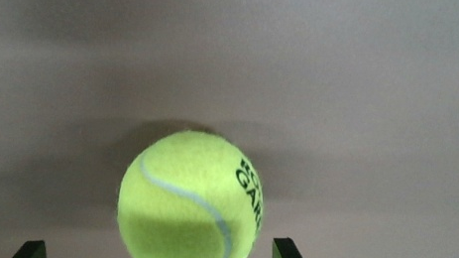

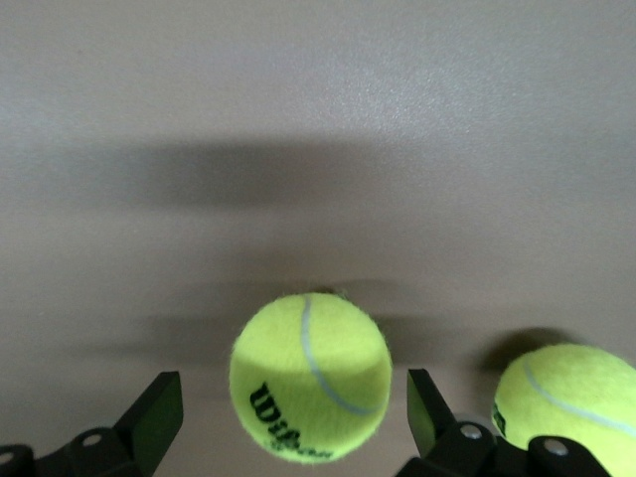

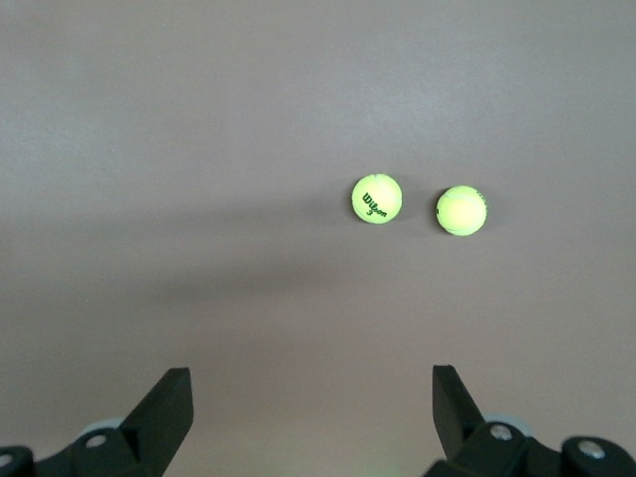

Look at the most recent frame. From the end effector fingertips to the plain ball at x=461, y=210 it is 0.42m.
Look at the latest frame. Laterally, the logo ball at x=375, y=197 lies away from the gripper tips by 0.06m right.
